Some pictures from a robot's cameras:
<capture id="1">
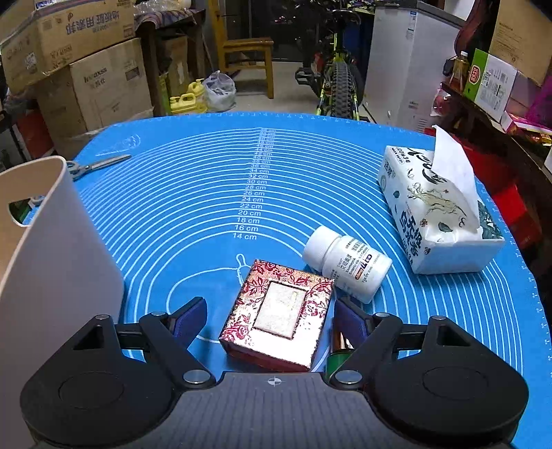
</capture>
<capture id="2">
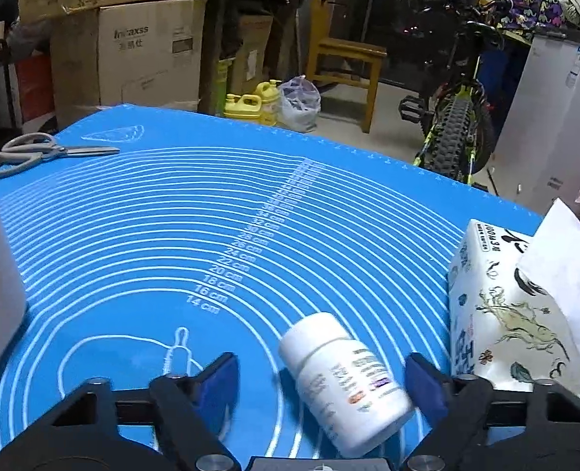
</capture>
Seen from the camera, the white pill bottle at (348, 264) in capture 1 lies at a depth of 7 inches.
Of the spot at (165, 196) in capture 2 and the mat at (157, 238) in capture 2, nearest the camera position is the mat at (157, 238) in capture 2.
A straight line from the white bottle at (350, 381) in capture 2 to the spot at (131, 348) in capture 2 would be 5 inches long.
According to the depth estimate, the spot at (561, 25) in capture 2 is 44 inches from the camera.
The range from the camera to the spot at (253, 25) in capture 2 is 50 inches.
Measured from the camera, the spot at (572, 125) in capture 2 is 34 inches away.
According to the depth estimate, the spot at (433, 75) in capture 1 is 34 inches from the camera.
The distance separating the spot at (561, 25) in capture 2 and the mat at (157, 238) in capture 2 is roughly 76 inches.
